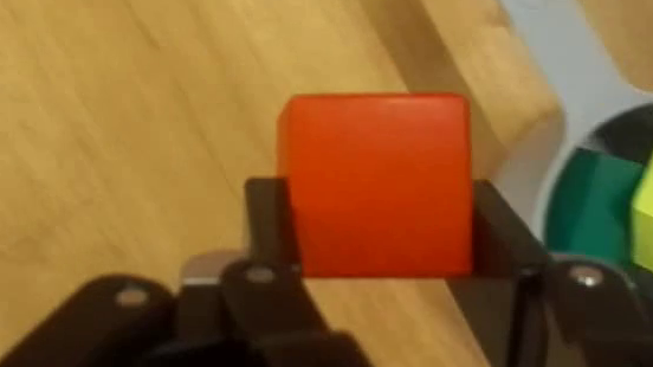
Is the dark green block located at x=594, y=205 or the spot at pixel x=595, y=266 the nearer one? The spot at pixel x=595, y=266
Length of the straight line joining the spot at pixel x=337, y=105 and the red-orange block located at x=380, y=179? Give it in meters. 0.015 m
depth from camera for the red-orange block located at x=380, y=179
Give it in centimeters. 15.4 cm
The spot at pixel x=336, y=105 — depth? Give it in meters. 0.154 m
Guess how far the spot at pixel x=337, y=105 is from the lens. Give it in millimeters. 154 mm
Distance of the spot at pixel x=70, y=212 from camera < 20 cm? No
